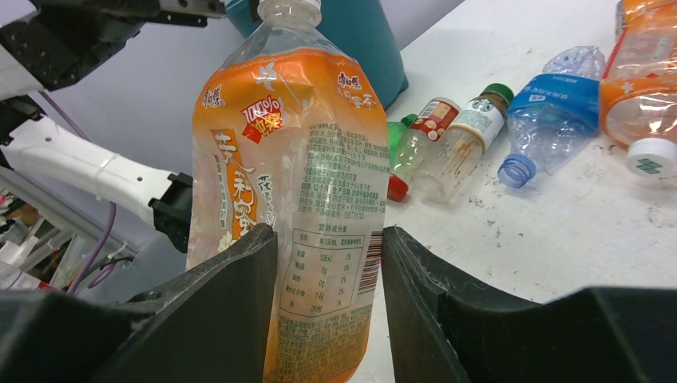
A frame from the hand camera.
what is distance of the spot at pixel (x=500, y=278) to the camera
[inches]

12.3 in

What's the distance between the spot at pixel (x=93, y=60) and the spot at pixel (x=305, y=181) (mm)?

283 mm

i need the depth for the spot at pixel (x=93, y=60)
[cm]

29.5 cm

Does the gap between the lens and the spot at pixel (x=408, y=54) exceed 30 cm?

yes

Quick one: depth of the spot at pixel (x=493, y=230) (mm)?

349 mm

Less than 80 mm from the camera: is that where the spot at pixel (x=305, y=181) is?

no

